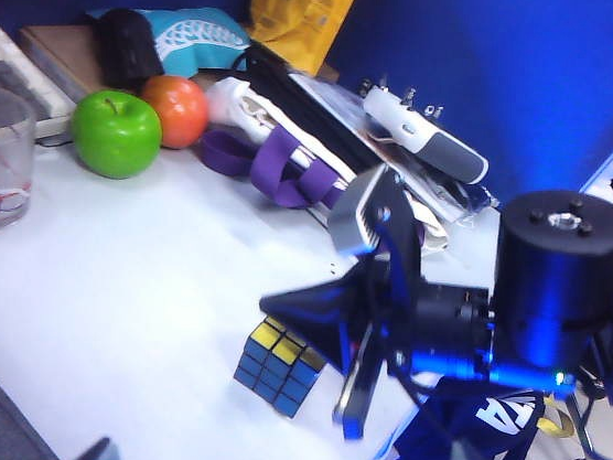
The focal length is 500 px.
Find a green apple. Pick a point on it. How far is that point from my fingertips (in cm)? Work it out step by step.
Where the fingertips would meet: pixel (282, 445), depth: about 9.5 cm
Green apple: pixel (117, 132), depth: about 45.9 cm
Ahead = object depth - fingertip depth = 45.9 - 9.5 = 36.4 cm
Right of the fingertips: about -18.6 cm
Down from the fingertips: about -14.1 cm
Distance = sqrt(ahead^2 + right^2 + down^2) = sqrt(36.4^2 + (-18.6)^2 + (-14.1)^2) = 43.2 cm
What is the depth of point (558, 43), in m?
0.65
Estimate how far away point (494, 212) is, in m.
0.78
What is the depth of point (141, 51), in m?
0.55
